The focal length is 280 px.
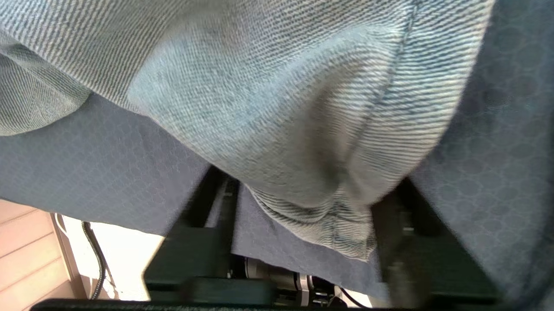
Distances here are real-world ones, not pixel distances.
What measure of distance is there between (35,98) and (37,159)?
3.25 inches

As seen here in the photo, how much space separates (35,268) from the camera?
119.4 cm

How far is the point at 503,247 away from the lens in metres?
0.124

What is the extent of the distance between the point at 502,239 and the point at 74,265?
1.718 m

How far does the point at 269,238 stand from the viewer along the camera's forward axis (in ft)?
0.571

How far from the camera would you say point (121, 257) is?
1198 millimetres

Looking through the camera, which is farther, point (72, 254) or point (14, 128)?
point (72, 254)

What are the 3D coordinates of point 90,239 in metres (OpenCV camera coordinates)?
(-0.836, 0.367, 1.229)

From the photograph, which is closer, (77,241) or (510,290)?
(510,290)

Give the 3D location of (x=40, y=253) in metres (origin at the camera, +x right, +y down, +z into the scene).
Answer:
(-1.038, 0.425, 1.205)

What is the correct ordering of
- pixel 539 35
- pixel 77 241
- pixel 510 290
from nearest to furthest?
pixel 539 35
pixel 510 290
pixel 77 241

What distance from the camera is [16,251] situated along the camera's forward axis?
1.119 meters

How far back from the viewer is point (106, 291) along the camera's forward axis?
50.23 inches

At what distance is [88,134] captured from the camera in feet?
0.622

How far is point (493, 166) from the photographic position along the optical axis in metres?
0.112

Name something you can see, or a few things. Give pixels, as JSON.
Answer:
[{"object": "garment", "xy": [281, 86]}]

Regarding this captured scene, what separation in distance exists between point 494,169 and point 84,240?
154.2cm
